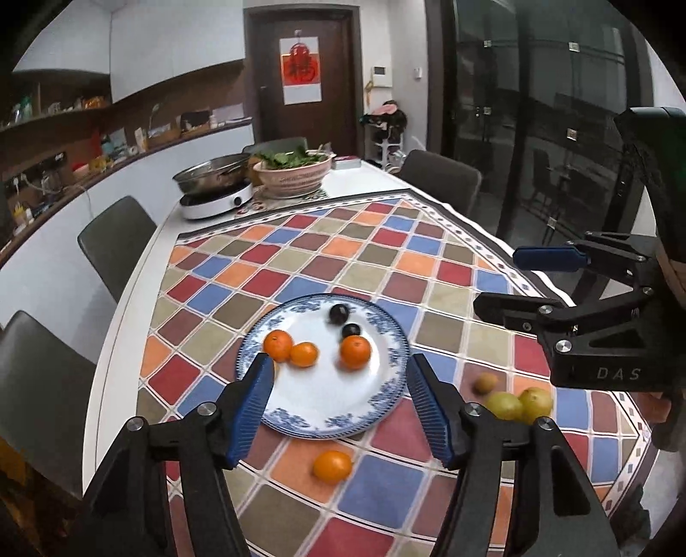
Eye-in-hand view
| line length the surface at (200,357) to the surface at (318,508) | 25.5 centimetres |
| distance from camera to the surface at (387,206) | 69.6 centimetres |
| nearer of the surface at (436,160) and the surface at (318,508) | the surface at (318,508) |
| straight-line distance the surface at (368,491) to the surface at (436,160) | 94.0 centimetres |
